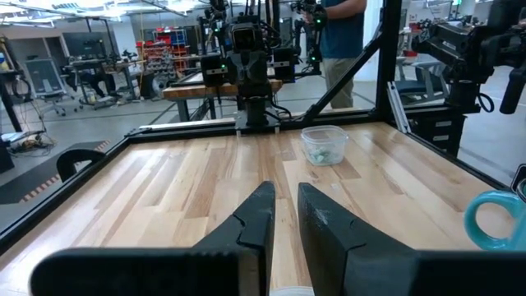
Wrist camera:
Find the gripper displacement, left-right and up-down in the camera view, that aligns it with the teal mug.
Right 221 millimeters and down 75 millimeters.
